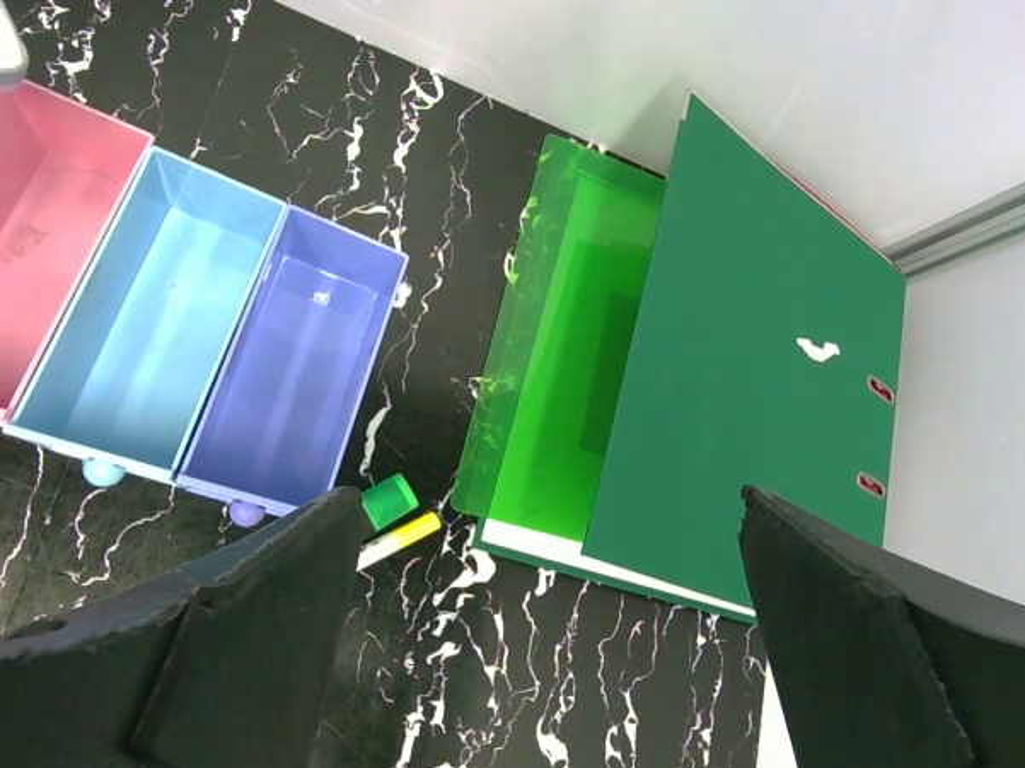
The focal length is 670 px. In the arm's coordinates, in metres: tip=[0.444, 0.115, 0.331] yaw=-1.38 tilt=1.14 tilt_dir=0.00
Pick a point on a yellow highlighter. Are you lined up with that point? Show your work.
Yellow highlighter: pixel (427, 524)
Going straight down, the gripper lands at: (364, 551)
Error right in the picture ≈ 0.039 m
Error up in the picture ≈ 0.017 m
Picture right, in the arm's axes = (cos(yaw), sin(yaw)) = (cos(-1.38), sin(-1.38)) = (0.190, -0.982)
Picture up, in the arm's axes = (-sin(yaw), cos(yaw)) = (0.982, 0.190)
Move = error right × picture right + error up × picture up = 0.039 × (0.190, -0.982) + 0.017 × (0.982, 0.190) = (0.024, -0.035) m
New position = tip + move = (0.444, 0.115) + (0.024, -0.035) = (0.468, 0.080) m
Length of the move = √(0.024² + (-0.035)²) = 0.042 m
Lined up (within 0.02 m)? 0.042 ≥ 0.02, so no
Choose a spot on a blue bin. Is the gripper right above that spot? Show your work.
Blue bin: pixel (275, 427)
Going straight down, the gripper lands at: (364, 551)
Error right in the picture ≈ -0.061 m
Error up in the picture ≈ 0.076 m
Picture right, in the arm's axes = (cos(yaw), sin(yaw)) = (cos(-1.38), sin(-1.38)) = (0.190, -0.982)
Picture up, in the arm's axes = (-sin(yaw), cos(yaw)) = (0.982, 0.190)
Move = error right × picture right + error up × picture up = -0.061 × (0.190, -0.982) + 0.076 × (0.982, 0.190) = (0.063, 0.074) m
New position = tip + move = (0.444, 0.115) + (0.063, 0.074) = (0.507, 0.189) m
Length of the move = √(0.063² + 0.074²) = 0.097 m
Lined up (within 0.02 m)? 0.097 ≥ 0.02, so no
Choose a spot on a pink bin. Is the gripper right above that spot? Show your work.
Pink bin: pixel (70, 161)
Going straight down, the gripper lands at: (364, 551)
Error right in the picture ≈ -0.189 m
Error up in the picture ≈ 0.229 m
Picture right, in the arm's axes = (cos(yaw), sin(yaw)) = (cos(-1.38), sin(-1.38)) = (0.190, -0.982)
Picture up, in the arm's axes = (-sin(yaw), cos(yaw)) = (0.982, 0.190)
Move = error right × picture right + error up × picture up = -0.189 × (0.190, -0.982) + 0.229 × (0.982, 0.190) = (0.189, 0.229) m
New position = tip + move = (0.444, 0.115) + (0.189, 0.229) = (0.633, 0.344) m
Length of the move = √(0.189² + 0.229²) = 0.297 m
Lined up (within 0.02 m)? 0.297 ≥ 0.02, so no
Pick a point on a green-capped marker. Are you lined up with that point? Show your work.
Green-capped marker: pixel (387, 502)
Going straight down, the gripper lands at: (364, 551)
Error right in the picture ≈ 0.011 m
Error up in the picture ≈ 0.030 m
Picture right, in the arm's axes = (cos(yaw), sin(yaw)) = (cos(-1.38), sin(-1.38)) = (0.190, -0.982)
Picture up, in the arm's axes = (-sin(yaw), cos(yaw)) = (0.982, 0.190)
Move = error right × picture right + error up × picture up = 0.011 × (0.190, -0.982) + 0.030 × (0.982, 0.190) = (0.032, -0.005) m
New position = tip + move = (0.444, 0.115) + (0.032, -0.005) = (0.476, 0.110) m
Length of the move = √(0.032² + (-0.005)²) = 0.032 m
Lined up (within 0.02 m)? 0.032 ≥ 0.02, so no
